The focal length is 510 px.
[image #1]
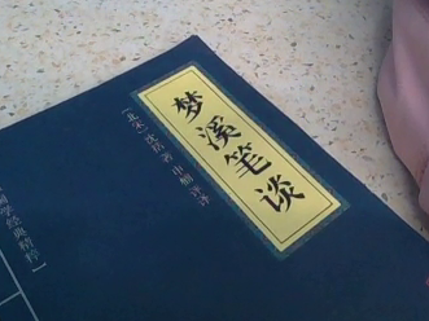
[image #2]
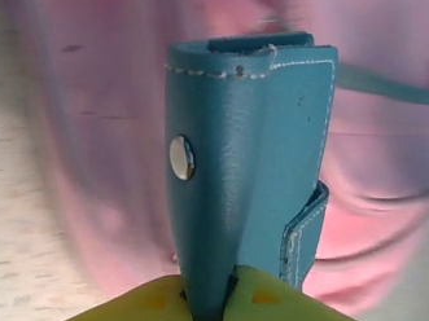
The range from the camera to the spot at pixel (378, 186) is 221mm.
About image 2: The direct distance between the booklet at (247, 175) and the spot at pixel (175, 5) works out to 114mm.
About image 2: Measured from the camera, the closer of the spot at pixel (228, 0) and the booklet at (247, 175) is the booklet at (247, 175).
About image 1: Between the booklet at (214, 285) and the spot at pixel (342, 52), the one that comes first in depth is the booklet at (214, 285).
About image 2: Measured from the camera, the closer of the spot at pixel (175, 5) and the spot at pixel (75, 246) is the spot at pixel (175, 5).
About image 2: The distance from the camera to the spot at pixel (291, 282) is 127mm.
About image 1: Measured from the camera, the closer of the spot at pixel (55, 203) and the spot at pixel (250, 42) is the spot at pixel (55, 203).
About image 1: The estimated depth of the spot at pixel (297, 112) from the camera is 232mm.
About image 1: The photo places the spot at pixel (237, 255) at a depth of 179mm.
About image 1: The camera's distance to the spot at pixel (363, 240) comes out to 184mm.
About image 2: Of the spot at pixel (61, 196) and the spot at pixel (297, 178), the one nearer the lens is the spot at pixel (297, 178).
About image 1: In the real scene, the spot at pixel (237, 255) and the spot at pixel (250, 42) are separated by 125mm, point to point.
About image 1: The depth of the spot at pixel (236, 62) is 250mm.
